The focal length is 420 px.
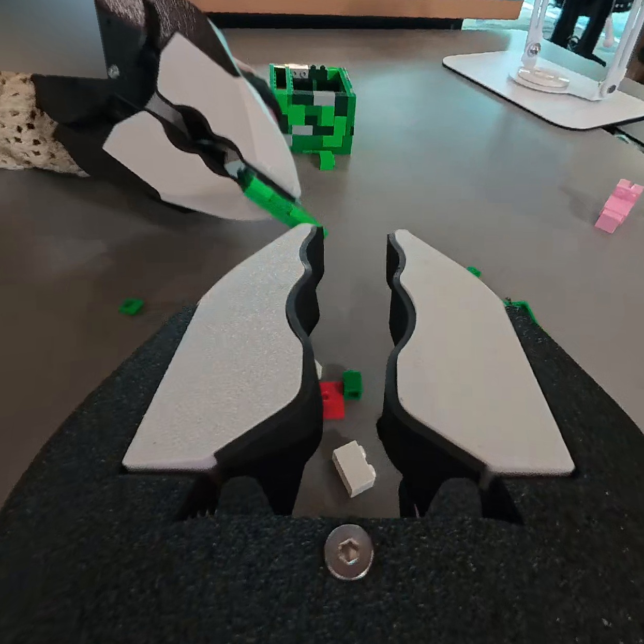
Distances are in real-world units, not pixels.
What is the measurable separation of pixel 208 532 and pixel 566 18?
2.350m

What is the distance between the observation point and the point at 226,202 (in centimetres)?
17.6

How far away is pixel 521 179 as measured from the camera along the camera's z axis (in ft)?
1.043

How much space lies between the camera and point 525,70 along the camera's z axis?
0.465m

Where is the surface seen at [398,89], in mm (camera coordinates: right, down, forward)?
(88, -266, 429)

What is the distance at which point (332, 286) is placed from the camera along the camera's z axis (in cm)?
23.5

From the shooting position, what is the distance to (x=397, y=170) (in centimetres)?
31.7

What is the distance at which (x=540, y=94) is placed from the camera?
1.426 ft

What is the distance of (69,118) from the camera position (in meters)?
0.193

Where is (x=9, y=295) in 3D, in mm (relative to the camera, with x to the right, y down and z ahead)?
(-155, -17, 223)

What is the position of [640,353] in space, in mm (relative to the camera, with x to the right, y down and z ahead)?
(170, 14, 211)

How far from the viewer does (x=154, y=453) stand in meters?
0.069

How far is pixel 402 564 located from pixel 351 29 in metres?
0.711

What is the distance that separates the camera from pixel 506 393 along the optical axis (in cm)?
7.4
